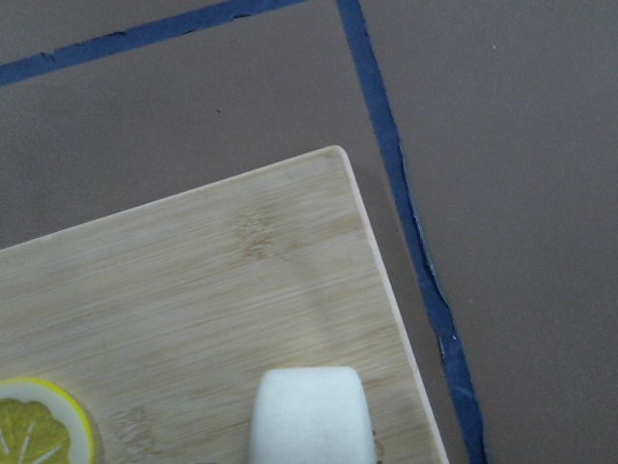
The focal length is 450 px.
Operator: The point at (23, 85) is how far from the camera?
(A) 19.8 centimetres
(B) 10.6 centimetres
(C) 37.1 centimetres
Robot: A
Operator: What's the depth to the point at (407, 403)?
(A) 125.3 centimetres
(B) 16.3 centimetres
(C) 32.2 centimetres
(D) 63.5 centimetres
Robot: B
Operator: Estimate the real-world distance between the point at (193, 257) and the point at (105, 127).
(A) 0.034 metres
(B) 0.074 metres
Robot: B
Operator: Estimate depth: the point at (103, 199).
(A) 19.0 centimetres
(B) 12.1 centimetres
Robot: A
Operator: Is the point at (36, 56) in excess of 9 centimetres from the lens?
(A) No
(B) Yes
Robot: B
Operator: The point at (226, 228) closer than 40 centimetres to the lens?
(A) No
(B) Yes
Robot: B
